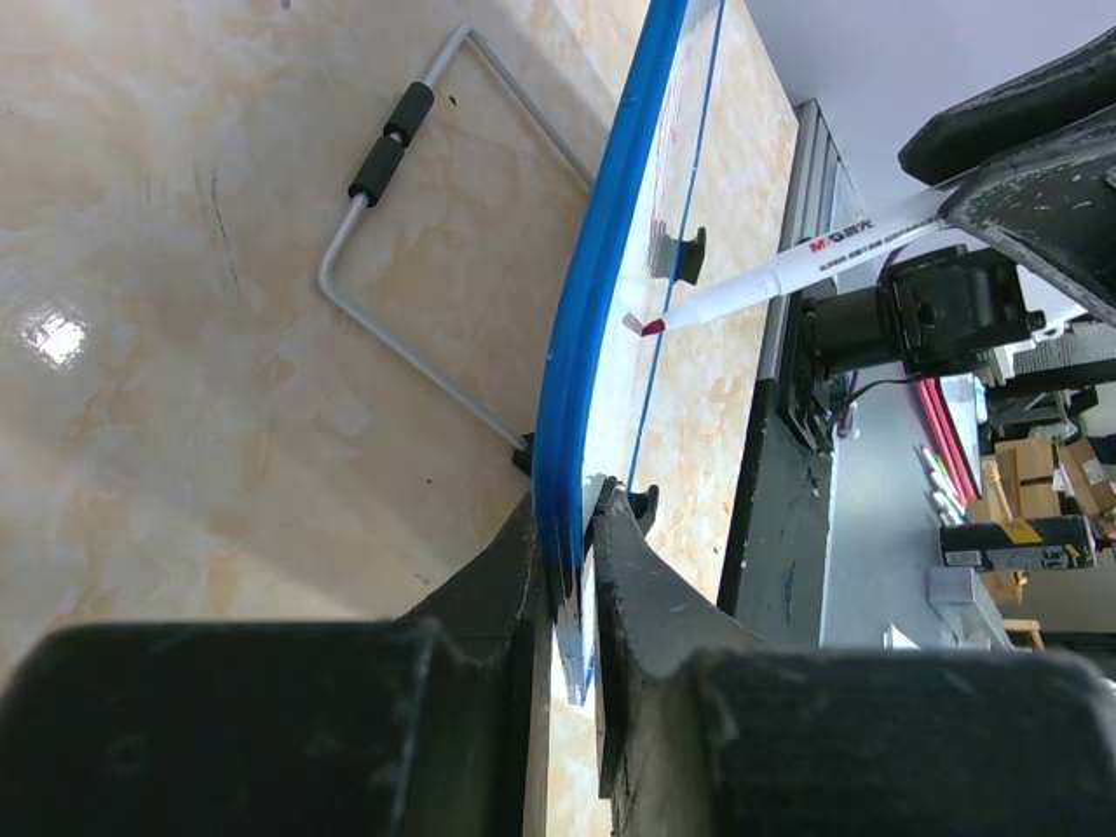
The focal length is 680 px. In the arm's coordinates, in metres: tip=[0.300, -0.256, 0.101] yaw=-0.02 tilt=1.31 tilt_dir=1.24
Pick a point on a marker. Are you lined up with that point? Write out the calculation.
Marker: at (912, 218)
Going straight down, the gripper lands at: (348, 540)
Offset right in the picture: about 0.045 m
Offset up in the picture: about 0.066 m
Picture right, in the arm's axes = (cos(yaw), sin(yaw)) = (cos(-0.02), sin(-0.02)) = (1.000, -0.020)
Picture up, in the arm's axes = (-sin(yaw), cos(yaw)) = (0.020, 1.000)
Move = offset right * picture right + offset up * picture up = 0.045 * (1.000, -0.020) + 0.066 * (0.020, 1.000) = (0.046, 0.065) m
Goal = tip + move = (0.300, -0.256) + (0.046, 0.065) = (0.346, -0.191) m
Length of the move = sqrt(0.046^2 + 0.065^2) = 0.080 m
Lined up (within 0.02 m)? 0.080 >= 0.02, so no
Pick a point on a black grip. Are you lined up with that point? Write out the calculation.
Black grip: at (386, 156)
Going straight down, the gripper lands at: (348, 540)
Offset right in the picture: about -0.006 m, ignoring height (the point only appears right of the landing spot because of the viewpoint)
Offset up in the picture: about 0.131 m
Picture right, in the arm's axes = (cos(yaw), sin(yaw)) = (cos(-0.02), sin(-0.02)) = (1.000, -0.020)
Picture up, in the arm's axes = (-sin(yaw), cos(yaw)) = (0.020, 1.000)
Move = offset right * picture right + offset up * picture up = -0.006 * (1.000, -0.020) + 0.131 * (0.020, 1.000) = (-0.003, 0.131) m
Goal = tip + move = (0.300, -0.256) + (-0.003, 0.131) = (0.297, -0.125) m
Length of the move = sqrt((-0.003)^2 + 0.131^2) = 0.131 m
Lined up (within 0.02 m)? 0.131 >= 0.02, so no
